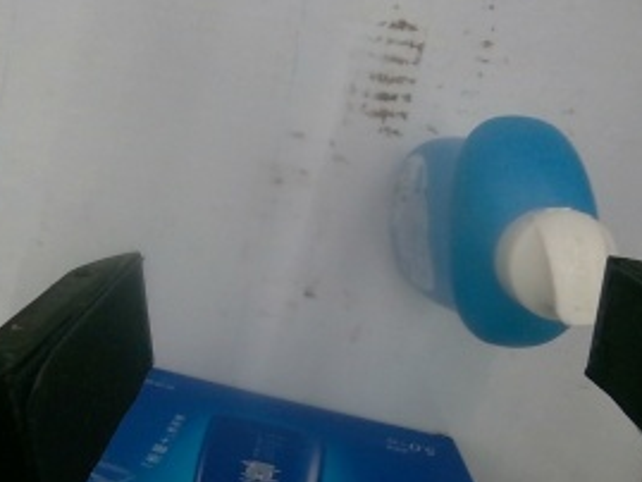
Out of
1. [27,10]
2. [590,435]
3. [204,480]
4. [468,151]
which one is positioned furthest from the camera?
[590,435]

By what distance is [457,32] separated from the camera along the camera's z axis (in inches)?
12.90

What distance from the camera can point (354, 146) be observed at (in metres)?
0.33

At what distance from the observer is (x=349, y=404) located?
0.35 m

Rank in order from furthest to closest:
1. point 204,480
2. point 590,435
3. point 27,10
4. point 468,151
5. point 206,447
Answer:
point 590,435, point 27,10, point 206,447, point 204,480, point 468,151

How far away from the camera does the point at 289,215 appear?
33.8cm

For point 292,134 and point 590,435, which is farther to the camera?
point 590,435

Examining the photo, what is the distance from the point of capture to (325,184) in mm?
337

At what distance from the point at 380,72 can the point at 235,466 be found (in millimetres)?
245

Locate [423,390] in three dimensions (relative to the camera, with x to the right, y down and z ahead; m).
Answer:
(0.069, 0.101, 0.350)

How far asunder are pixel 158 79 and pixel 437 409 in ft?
0.94

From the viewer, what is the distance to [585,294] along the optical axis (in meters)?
0.14

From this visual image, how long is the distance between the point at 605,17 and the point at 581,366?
0.23 m

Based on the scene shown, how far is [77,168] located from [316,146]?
15.6cm

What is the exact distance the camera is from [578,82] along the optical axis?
33.1 centimetres

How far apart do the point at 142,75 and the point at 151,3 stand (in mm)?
45

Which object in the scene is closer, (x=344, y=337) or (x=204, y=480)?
(x=204, y=480)

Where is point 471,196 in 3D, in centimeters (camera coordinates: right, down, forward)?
(5.2, -1.5, 18.0)

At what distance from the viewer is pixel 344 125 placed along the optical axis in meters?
0.33

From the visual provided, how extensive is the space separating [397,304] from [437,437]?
9.5 centimetres

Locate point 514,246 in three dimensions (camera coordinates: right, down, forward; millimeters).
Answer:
(58, 2, 157)

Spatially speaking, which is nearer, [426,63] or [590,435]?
[426,63]

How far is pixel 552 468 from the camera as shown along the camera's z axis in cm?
35.7
